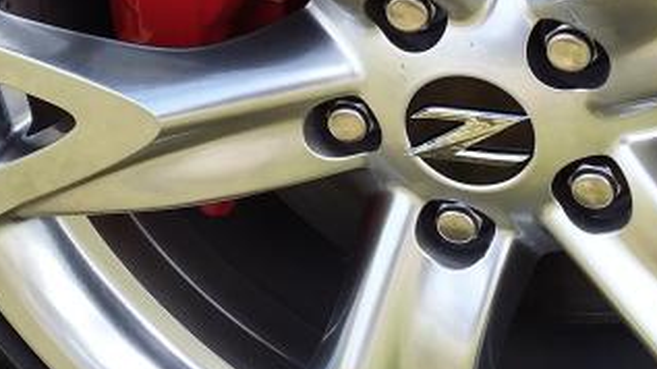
Query: Estimate the wheel center cap's real width, not how big it looks in the image. Roughly is fine. Tell me briefly.
Result: Best guess: 0.06 meters.
Query: how big is the z logo emblem at 469,135 lengthwise
Roughly is fine. Tell me briefly.
Result: Looks like 0.05 meters.
Query: How far back from the lens is the z logo emblem at 469,135? Roughly is fine. Tell me briefly.
Result: About 1.05 meters from the camera.
